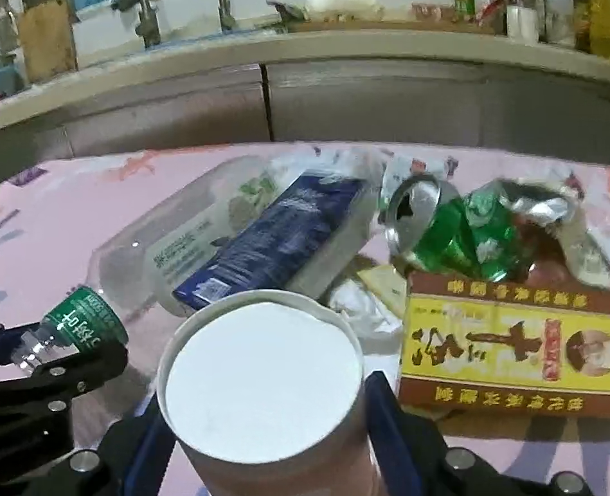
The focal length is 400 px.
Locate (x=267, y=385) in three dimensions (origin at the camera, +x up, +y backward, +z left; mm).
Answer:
(-34, -95, 9)

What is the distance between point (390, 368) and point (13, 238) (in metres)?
0.428

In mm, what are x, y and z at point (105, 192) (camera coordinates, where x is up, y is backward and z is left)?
(73, -436, 241)

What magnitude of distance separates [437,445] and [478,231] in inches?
6.60

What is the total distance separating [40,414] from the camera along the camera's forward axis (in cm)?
10.0

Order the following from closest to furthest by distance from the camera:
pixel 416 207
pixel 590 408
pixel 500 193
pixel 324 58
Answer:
pixel 590 408, pixel 500 193, pixel 416 207, pixel 324 58

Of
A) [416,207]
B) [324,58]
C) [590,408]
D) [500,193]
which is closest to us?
[590,408]

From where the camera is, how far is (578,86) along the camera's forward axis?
596mm

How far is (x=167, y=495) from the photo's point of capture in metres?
0.146

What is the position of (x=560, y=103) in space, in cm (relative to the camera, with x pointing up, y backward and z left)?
(29.2, -61.8, -50.0)

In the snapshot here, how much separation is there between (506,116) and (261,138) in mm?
449

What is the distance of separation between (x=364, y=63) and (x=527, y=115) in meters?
0.328

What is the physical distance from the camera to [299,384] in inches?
3.73

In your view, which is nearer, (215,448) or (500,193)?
(215,448)

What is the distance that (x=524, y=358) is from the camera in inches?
5.89

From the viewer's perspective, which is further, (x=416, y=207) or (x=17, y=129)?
(x=17, y=129)

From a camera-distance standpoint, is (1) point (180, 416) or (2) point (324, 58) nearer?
(1) point (180, 416)

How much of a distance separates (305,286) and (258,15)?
99.1 cm

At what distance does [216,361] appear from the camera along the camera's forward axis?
3.95 inches

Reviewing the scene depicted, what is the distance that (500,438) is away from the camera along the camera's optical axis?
0.153m

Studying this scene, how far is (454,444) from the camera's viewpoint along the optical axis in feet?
0.508

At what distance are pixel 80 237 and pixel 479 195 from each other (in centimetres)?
35.5

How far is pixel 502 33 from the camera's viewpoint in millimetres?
864
